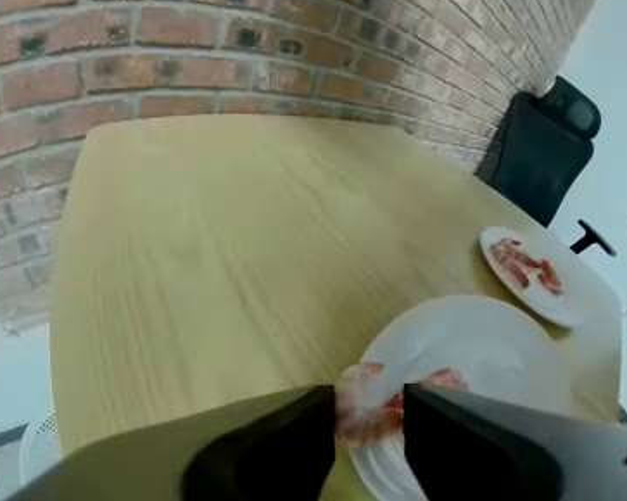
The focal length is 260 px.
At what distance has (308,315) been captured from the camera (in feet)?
0.52

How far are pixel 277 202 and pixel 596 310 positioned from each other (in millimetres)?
413

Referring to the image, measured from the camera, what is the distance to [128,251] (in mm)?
168

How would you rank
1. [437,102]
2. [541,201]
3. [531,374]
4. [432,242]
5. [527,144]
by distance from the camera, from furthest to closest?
1. [541,201]
2. [527,144]
3. [437,102]
4. [432,242]
5. [531,374]

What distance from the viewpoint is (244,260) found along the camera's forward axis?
7.18 inches

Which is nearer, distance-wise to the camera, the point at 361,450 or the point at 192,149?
the point at 361,450

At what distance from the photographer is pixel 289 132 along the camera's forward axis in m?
0.39

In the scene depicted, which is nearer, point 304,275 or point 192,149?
point 304,275

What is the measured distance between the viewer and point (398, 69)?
19.29 inches

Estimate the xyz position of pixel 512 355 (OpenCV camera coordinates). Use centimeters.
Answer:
(14.1, 7.7, 14.6)

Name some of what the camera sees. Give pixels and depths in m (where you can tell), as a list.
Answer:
- shrimp (373, 417)
- tabletop (225, 244): 0.190 m

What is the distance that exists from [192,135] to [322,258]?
0.26 meters

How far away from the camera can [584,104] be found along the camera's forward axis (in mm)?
662

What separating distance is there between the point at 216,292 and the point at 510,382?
0.657 feet

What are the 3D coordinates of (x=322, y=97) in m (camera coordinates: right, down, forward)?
(0.008, -0.296, 0.467)

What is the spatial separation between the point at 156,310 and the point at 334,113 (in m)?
0.50

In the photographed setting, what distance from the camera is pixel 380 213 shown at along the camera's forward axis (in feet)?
0.86

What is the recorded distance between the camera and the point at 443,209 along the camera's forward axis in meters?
0.30
